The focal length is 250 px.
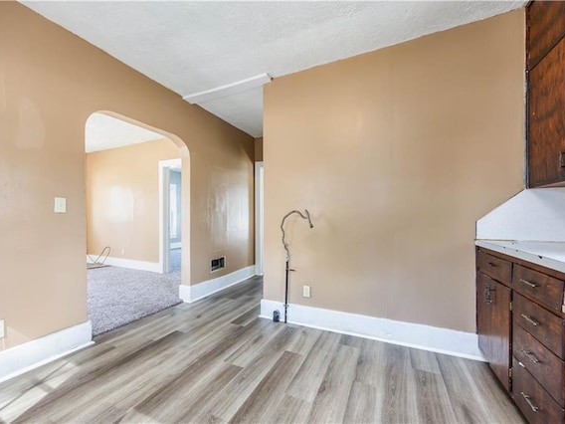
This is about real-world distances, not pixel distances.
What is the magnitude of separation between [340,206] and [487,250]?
3.75 feet

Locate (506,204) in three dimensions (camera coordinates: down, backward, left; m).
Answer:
(-0.06, -2.02, -1.70)

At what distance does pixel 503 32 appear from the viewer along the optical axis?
2.03 m

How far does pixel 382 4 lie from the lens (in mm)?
1855

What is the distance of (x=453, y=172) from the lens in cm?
215

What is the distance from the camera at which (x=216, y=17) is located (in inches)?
74.7

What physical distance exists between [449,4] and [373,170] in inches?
50.2

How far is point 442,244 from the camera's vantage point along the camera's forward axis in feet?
7.16

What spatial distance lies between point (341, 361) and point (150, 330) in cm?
181

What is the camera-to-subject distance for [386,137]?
2.35m

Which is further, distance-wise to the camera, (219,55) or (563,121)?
(219,55)

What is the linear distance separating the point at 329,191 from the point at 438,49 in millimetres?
1476

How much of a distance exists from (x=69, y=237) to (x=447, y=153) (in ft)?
10.6

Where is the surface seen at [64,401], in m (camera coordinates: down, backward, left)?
(1.16, -1.46, 1.33)

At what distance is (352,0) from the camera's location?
181 cm

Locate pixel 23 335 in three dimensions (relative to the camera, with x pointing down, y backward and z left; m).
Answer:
(0.91, -1.73, 1.90)

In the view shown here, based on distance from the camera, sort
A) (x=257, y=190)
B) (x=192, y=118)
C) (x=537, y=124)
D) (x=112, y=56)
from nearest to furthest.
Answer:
1. (x=537, y=124)
2. (x=112, y=56)
3. (x=192, y=118)
4. (x=257, y=190)

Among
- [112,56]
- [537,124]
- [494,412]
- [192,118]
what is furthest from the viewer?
[192,118]

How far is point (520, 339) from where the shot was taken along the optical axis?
145cm

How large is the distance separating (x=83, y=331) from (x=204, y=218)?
6.13ft

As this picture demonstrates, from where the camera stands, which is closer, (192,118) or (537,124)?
(537,124)

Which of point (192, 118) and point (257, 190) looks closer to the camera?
point (192, 118)

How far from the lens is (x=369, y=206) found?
7.90 feet
